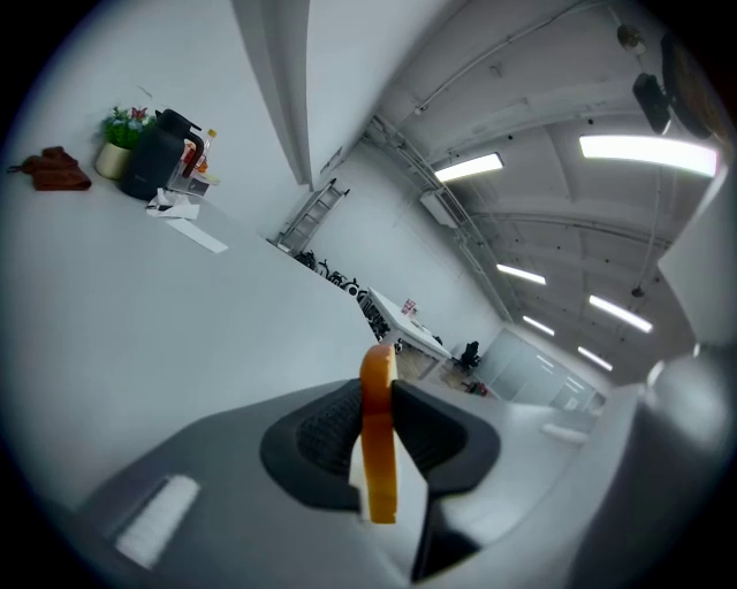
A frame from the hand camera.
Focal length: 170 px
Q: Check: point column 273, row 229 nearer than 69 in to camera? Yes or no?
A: no
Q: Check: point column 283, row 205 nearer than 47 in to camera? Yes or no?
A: no
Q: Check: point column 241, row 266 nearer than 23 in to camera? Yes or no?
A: yes
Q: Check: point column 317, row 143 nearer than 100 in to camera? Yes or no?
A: yes
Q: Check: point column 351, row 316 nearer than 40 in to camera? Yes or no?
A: yes
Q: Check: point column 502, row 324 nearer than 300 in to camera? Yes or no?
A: yes
